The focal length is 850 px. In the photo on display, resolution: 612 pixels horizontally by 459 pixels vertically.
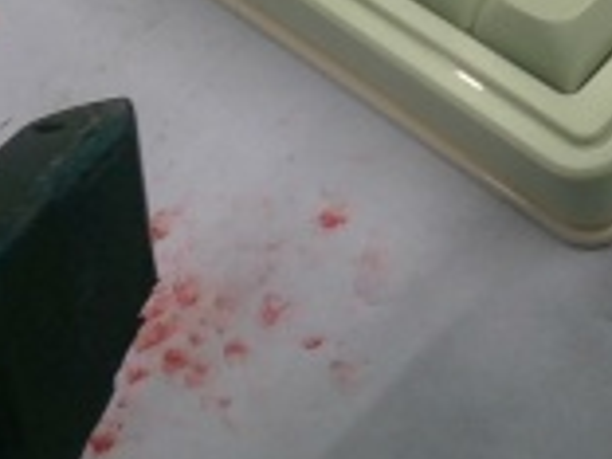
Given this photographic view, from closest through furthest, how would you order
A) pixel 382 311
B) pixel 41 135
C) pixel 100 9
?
pixel 41 135
pixel 382 311
pixel 100 9

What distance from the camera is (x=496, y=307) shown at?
0.408 feet

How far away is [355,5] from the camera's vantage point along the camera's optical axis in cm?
12.8

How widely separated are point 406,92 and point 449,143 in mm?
11

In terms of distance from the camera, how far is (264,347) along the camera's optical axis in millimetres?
135

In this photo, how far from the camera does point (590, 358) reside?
116 mm

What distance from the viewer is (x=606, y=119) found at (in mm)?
106

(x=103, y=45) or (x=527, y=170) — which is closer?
(x=527, y=170)

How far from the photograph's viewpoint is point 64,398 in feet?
0.282

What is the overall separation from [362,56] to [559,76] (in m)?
0.034

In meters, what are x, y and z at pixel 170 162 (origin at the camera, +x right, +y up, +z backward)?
(-0.024, 0.012, -0.158)

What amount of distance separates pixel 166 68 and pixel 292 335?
0.064 m

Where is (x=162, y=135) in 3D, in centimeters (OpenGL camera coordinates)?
(-2.6, 1.8, -16.2)

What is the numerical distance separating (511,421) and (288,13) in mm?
77

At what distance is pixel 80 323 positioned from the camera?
0.089 meters

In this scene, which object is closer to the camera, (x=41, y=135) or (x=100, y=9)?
(x=41, y=135)

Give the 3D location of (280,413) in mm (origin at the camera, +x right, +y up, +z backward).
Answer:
(-3, -28, -130)

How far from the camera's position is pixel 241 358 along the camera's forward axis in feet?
0.447

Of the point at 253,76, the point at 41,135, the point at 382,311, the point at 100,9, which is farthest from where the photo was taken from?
the point at 100,9

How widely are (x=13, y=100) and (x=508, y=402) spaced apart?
0.118 metres

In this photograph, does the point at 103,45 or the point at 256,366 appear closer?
the point at 256,366

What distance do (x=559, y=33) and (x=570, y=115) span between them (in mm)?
11

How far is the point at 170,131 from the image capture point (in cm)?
16.2
